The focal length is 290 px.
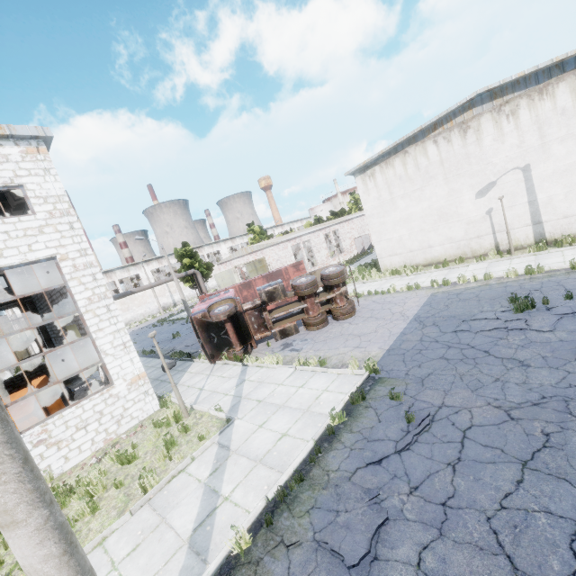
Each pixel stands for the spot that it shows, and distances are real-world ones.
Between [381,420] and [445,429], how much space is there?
1399mm

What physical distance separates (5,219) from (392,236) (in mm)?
20508

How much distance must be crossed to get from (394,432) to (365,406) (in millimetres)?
1272

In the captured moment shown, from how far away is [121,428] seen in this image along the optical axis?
35.7 feet

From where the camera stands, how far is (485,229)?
17.4 metres

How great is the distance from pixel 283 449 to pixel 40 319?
25.2 metres

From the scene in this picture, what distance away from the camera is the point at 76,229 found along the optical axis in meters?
10.7

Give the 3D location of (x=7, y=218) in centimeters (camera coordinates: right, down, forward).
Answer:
(-921, -229, 946)

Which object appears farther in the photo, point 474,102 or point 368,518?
point 474,102

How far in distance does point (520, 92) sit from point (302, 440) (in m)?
19.3

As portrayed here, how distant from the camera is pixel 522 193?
15.8 metres

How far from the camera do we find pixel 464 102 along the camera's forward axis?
616 inches

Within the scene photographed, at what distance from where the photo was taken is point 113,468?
8.79m

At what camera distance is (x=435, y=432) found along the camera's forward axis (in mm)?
6082

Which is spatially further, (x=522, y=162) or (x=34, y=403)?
(x=522, y=162)

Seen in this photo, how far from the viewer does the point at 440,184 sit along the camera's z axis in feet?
59.3

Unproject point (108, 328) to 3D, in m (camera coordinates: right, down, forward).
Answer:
(-6.86, 1.53, 11.01)

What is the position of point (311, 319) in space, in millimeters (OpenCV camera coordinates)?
(1236, 1655, 14922)

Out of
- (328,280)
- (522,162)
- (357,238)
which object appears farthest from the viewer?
(357,238)

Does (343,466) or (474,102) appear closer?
(343,466)

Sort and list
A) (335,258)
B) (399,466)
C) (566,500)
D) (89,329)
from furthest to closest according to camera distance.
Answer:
(335,258) > (89,329) > (399,466) > (566,500)

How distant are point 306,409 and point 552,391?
5.73 metres

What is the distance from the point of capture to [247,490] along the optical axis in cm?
626
